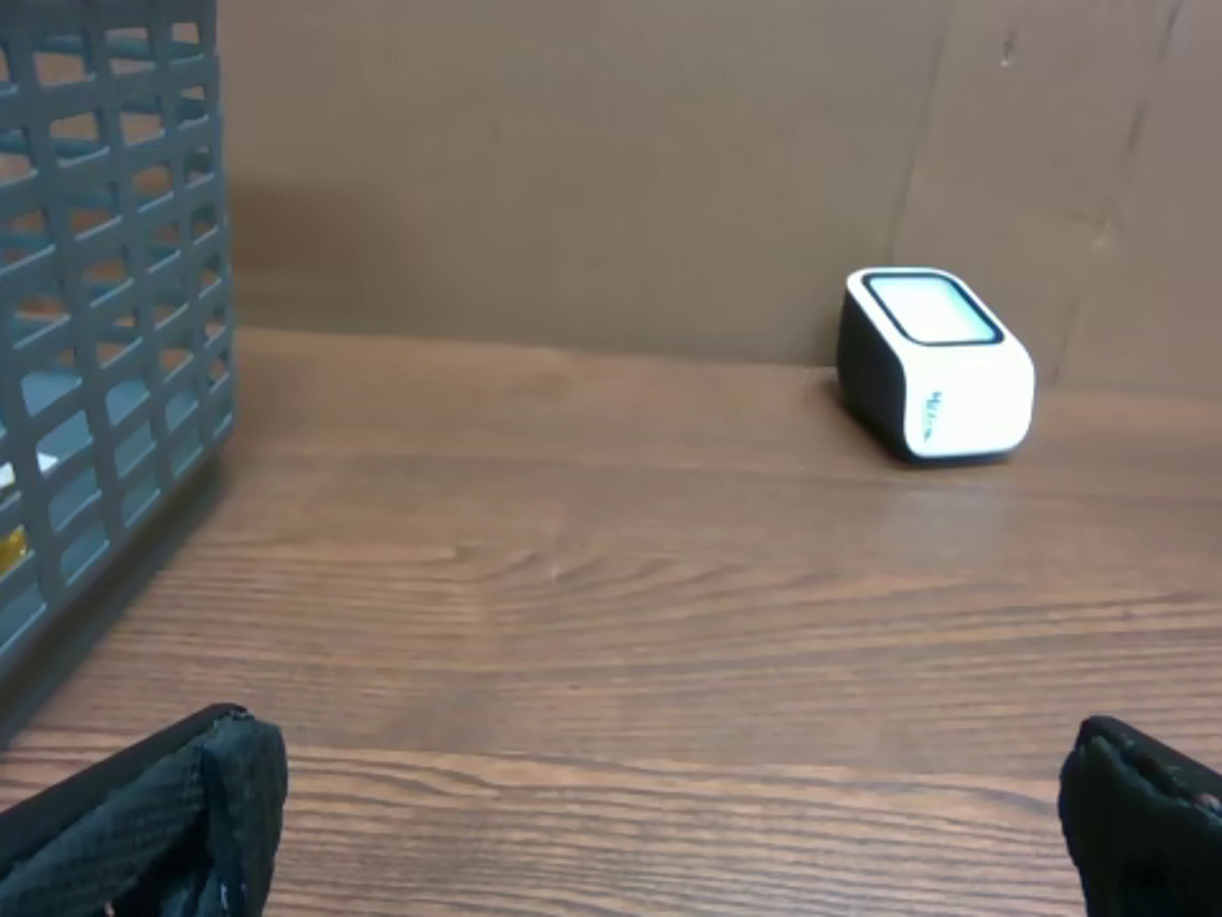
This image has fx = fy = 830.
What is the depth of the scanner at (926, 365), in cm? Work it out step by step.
Actual size ≈ 12.4 cm
Edges: (836, 365), (1032, 365)
Size in pixels = 1032 − 836 = 196 px
Distance = focal length × actual size / size in pixels = 830 × 12.4 / 196 = 52.5 cm
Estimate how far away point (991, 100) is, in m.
0.54
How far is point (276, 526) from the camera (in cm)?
40.4
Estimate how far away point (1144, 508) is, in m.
0.48
